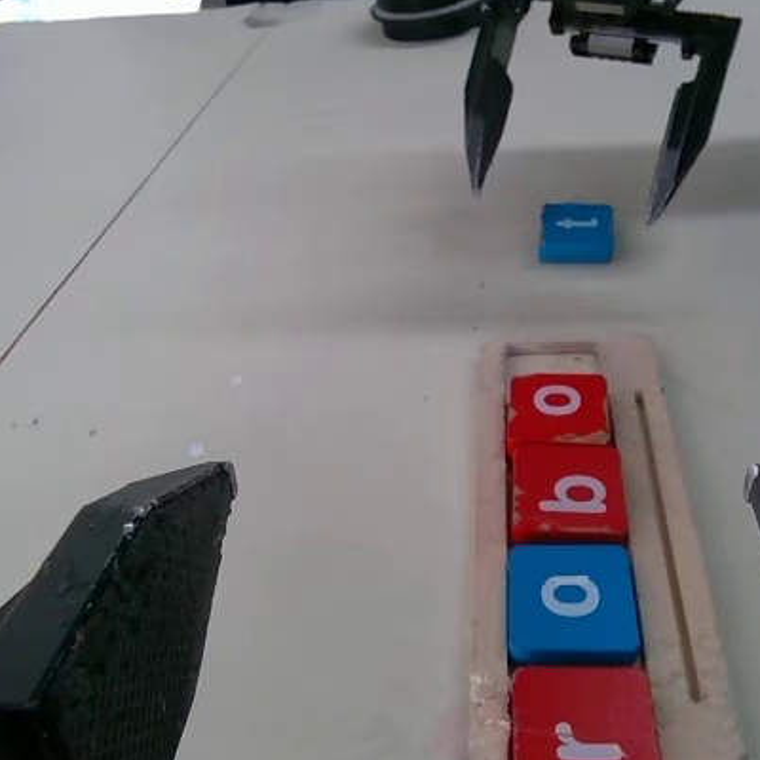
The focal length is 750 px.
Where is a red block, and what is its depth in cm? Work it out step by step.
Location: (586, 745)
Endpoints: (512, 742), (658, 742)
Size in pixels = 658 - 512 = 146 px
Physical size ≈ 3.1 cm
Distance from the camera = focal length * physical size / size in pixels = 750 * 3.1 / 146 = 15.9 cm
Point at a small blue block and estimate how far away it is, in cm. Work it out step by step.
Location: (578, 232)
Endpoints: (542, 233), (612, 233)
Size in pixels = 612 - 542 = 70 px
Physical size ≈ 2.8 cm
Distance from the camera = focal length * physical size / size in pixels = 750 * 2.8 / 70 = 30.0 cm
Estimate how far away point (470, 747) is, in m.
0.169
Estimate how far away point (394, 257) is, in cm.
32.0
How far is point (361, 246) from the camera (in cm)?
32.9
